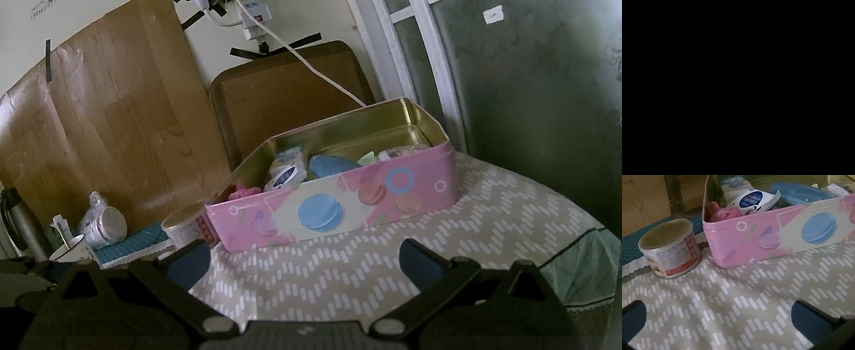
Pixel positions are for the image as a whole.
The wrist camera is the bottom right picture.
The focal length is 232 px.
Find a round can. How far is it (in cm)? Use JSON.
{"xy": [671, 247], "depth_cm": 30.2}
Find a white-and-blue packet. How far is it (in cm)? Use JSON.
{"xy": [752, 201], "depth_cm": 38.6}
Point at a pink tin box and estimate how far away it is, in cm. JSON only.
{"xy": [806, 233], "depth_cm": 28.0}
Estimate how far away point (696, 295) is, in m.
0.273
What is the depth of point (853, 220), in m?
0.269
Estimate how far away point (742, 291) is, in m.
0.258
